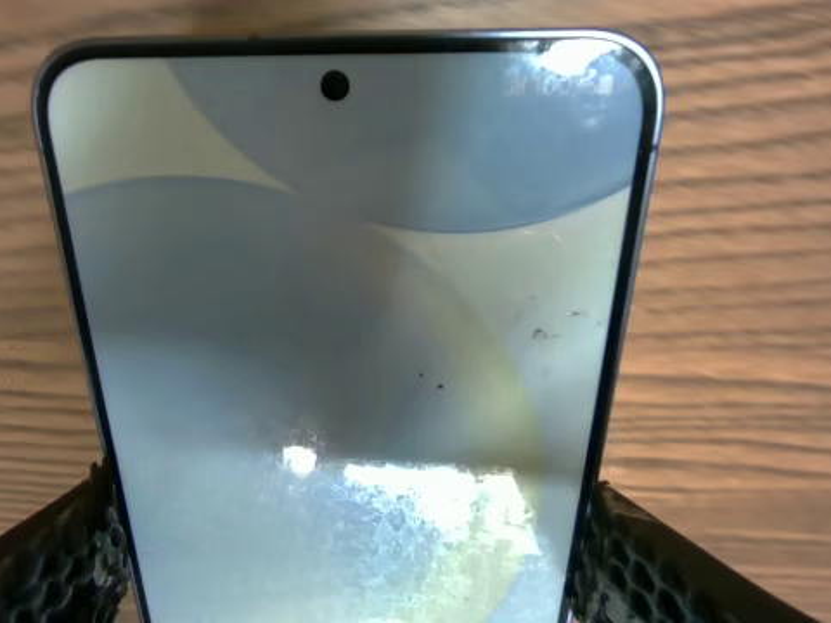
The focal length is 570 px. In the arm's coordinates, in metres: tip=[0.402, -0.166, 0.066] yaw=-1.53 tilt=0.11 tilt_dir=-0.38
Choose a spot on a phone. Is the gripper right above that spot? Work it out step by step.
Phone: pixel (348, 201)
Going straight down, the gripper lands at: (354, 511)
Offset right in the picture ~ -0.002 m
Offset up in the picture ~ 0.054 m
Picture right, in the arm's axes = (cos(yaw), sin(yaw)) = (cos(-1.53), sin(-1.53)) = (0.041, -0.999)
Picture up, in the arm's axes = (-sin(yaw), cos(yaw)) = (0.999, 0.041)
Move = offset right * picture right + offset up * picture up = -0.002 * (0.041, -0.999) + 0.054 * (0.999, 0.041) = (0.054, 0.004) m
Target = tip + move = (0.402, -0.166) + (0.054, 0.004) = (0.456, -0.162) m
Length of the move = sqrt(0.054**2 + 0.004**2) = 0.054 m
Lined up (within 0.02 m)? 0.054 >= 0.02, so no
